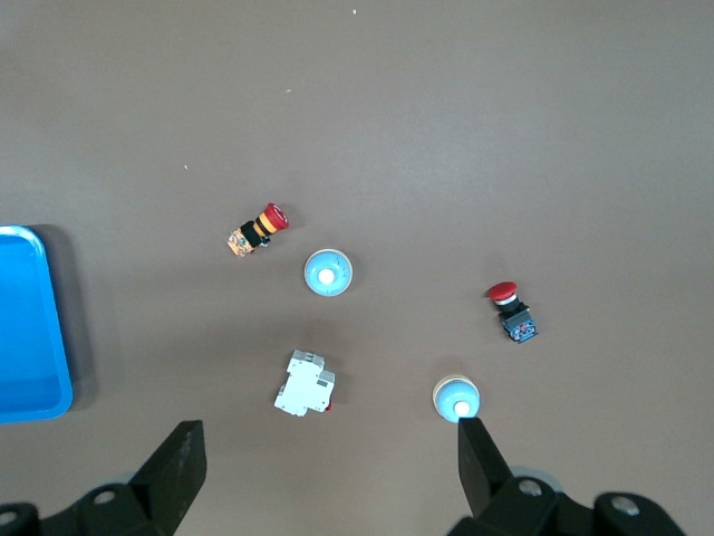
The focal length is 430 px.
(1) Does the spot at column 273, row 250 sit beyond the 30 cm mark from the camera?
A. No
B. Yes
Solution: B. Yes
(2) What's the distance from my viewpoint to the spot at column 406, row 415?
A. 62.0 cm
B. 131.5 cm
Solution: A. 62.0 cm
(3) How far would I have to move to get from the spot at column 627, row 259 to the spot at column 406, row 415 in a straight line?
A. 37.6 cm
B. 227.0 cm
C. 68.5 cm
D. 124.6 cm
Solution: A. 37.6 cm
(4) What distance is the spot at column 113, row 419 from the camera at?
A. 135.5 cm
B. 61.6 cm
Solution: B. 61.6 cm
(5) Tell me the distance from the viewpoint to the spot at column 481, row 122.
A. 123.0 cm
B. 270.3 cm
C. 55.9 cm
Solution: C. 55.9 cm
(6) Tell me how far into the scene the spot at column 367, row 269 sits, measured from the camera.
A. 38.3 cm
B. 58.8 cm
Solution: B. 58.8 cm
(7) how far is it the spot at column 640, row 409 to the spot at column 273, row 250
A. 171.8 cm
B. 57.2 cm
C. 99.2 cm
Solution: B. 57.2 cm
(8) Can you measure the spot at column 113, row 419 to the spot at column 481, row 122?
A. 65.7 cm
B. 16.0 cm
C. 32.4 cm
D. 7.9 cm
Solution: A. 65.7 cm
